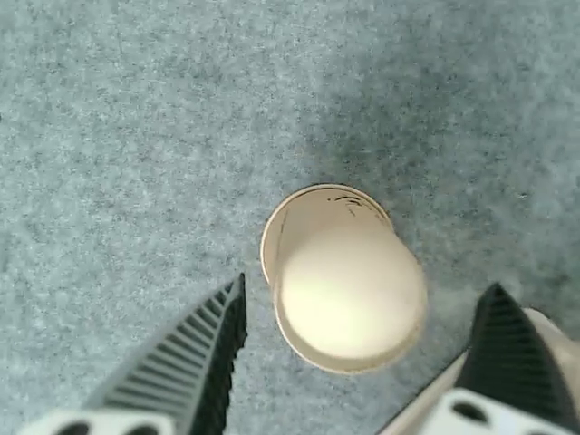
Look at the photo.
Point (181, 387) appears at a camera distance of 3 inches.
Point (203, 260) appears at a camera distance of 8 inches.
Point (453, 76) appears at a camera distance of 7 inches.
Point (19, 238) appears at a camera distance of 8 inches.
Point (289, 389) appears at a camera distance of 9 inches.
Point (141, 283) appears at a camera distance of 8 inches.
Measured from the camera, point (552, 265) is 8 inches away.
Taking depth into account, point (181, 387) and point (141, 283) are 5 inches apart.
